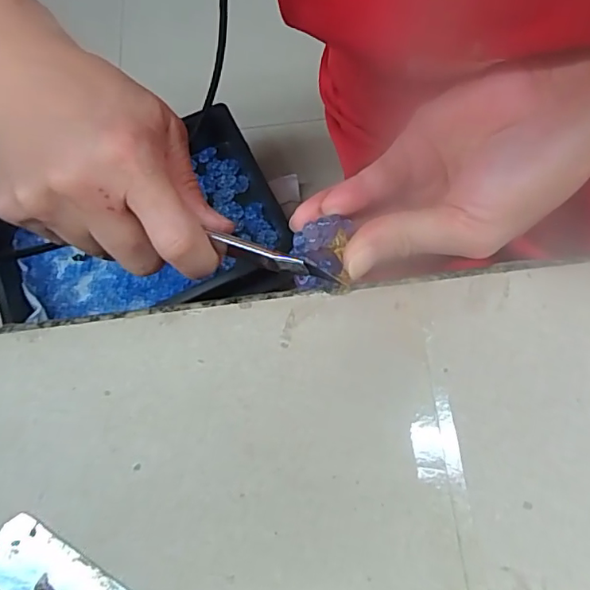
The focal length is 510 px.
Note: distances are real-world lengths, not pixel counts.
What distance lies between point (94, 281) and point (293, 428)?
79.4 centimetres

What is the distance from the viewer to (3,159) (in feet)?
0.698

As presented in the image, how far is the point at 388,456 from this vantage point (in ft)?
0.618

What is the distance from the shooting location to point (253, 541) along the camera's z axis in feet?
0.610

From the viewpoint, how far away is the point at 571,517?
17.7 centimetres

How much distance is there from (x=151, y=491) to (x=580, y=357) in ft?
0.543

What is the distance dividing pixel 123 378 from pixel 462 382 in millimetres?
129

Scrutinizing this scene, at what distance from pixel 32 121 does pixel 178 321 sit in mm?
98

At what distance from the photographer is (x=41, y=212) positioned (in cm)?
20.9

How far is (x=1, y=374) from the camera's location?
213 mm

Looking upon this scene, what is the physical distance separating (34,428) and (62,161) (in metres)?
0.100

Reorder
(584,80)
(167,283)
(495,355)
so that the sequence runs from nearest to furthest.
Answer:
1. (584,80)
2. (495,355)
3. (167,283)

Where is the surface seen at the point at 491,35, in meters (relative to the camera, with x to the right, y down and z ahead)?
(0.067, -0.088, 0.159)

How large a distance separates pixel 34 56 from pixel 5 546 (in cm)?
18.6

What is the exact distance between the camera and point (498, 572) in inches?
6.88

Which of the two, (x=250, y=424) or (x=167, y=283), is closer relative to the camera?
(x=250, y=424)

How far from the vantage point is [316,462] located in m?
0.191

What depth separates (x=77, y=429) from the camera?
20.4 centimetres

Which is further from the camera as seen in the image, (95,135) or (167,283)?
(167,283)

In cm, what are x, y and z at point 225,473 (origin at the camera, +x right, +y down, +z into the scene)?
(-2.3, 6.2, 19.3)

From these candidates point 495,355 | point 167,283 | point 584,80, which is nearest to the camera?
point 584,80

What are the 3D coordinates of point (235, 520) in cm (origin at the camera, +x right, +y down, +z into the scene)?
(-1.9, 7.6, 18.8)
